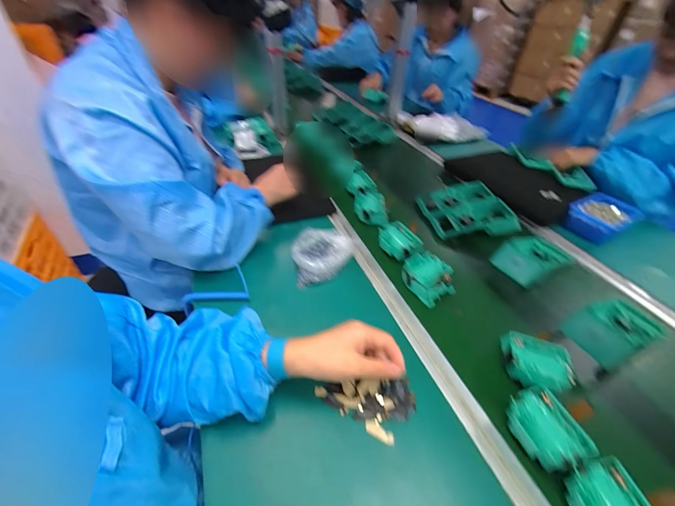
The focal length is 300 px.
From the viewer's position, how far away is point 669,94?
2.633 feet

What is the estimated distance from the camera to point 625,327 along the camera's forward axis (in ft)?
1.58

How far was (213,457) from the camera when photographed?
373 millimetres

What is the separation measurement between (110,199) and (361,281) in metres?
0.43

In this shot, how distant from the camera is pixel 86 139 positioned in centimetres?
43.8

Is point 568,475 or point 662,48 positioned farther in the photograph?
point 662,48

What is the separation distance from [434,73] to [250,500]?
1818 millimetres

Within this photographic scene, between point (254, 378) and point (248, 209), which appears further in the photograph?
point (248, 209)

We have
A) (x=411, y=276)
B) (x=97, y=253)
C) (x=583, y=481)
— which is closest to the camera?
(x=583, y=481)

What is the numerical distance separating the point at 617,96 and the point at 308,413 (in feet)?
3.88

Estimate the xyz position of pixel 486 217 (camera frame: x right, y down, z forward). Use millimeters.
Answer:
(351, -84, 704)

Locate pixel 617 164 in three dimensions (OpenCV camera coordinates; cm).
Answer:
(80.1, -25.5, 85.8)

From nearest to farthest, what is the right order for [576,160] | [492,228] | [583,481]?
[583,481], [492,228], [576,160]

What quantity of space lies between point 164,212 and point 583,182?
3.478ft

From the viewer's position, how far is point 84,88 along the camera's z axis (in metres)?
0.42

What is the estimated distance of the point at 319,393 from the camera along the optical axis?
1.290ft

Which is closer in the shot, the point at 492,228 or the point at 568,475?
the point at 568,475

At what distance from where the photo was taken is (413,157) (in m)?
1.05

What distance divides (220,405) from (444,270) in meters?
0.41

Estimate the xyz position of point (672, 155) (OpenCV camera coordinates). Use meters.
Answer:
(0.909, -0.266, 0.814)

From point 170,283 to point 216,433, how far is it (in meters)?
0.34

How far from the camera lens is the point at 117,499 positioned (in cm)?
22.4

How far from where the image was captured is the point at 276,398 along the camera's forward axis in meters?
0.40
